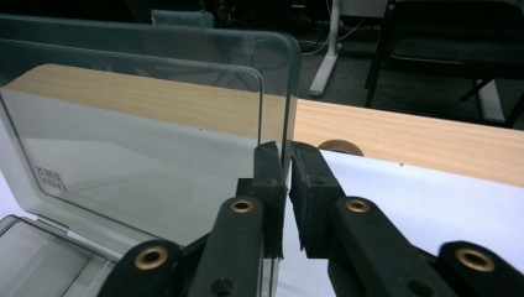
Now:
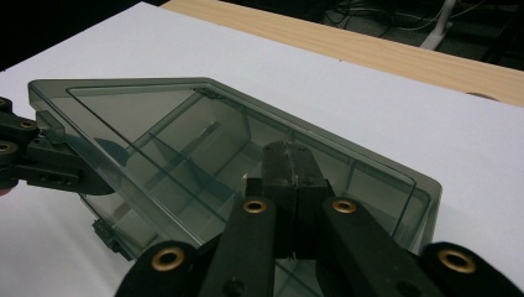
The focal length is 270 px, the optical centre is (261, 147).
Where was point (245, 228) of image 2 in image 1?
on the gripper
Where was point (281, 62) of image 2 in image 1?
[136, 141]
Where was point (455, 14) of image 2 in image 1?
[341, 36]
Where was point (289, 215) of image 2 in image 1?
on the gripper
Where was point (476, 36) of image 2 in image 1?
[362, 53]
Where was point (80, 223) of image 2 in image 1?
out of view
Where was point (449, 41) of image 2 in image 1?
[342, 60]
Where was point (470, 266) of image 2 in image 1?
on the gripper
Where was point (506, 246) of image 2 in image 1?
out of view
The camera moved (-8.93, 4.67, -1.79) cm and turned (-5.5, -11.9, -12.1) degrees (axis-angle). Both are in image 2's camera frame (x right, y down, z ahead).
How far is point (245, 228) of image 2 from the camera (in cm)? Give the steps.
Match in image 1: it moves with the camera, so can't triangulate
Depth ≈ 6.1 cm
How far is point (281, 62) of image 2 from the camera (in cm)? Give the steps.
Match in image 1: (136, 141)
Lens distortion: small
Without the rotation = (136, 141) rotated by (5.5, 11.9, 12.1) degrees = (204, 97)
Shift in x = 204 − 281 = -77 px
Pixels from centre = 204 − 261 = -57 px
Depth = (focal length × move right − pixels from centre × move ahead) / shift = (270 × (-8.93) − (-57) × (-1.79)) / (-77) = (-2411.1 − 102.03) / (-77) = -2513.13 / (-77) = 32.6 cm
